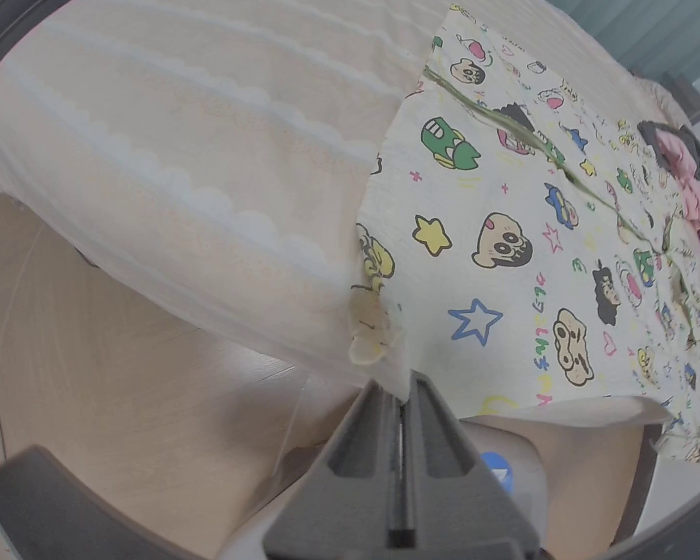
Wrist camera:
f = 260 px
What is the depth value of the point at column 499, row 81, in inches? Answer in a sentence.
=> The estimated depth of the point at column 499, row 81 from the camera is 8.1 inches.
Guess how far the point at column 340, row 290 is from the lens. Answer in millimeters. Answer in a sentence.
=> The distance between the lens and the point at column 340, row 290 is 146 millimeters.
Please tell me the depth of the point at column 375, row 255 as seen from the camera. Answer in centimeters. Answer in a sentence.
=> The point at column 375, row 255 has a depth from the camera of 13.8 centimeters.
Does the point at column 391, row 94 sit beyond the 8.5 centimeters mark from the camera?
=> yep
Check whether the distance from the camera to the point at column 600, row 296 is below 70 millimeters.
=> nope
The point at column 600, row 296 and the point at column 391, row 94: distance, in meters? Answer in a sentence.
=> Between the point at column 600, row 296 and the point at column 391, row 94, the distance is 0.245 meters.
